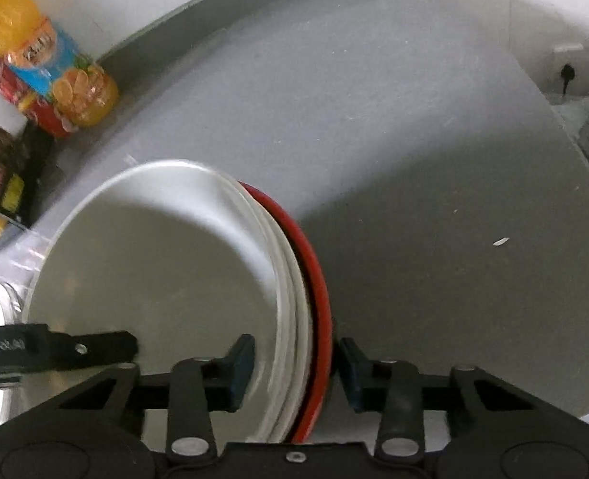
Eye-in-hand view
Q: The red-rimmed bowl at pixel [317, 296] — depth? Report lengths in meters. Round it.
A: 0.11m
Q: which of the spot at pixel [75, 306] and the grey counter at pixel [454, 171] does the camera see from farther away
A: the grey counter at pixel [454, 171]
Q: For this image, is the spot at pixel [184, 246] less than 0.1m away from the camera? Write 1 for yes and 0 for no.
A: 0
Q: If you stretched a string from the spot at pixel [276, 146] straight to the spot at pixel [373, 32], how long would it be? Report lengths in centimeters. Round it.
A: 16cm
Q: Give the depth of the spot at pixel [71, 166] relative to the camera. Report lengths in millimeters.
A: 408mm
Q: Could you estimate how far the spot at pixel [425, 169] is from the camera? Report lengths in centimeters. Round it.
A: 22cm
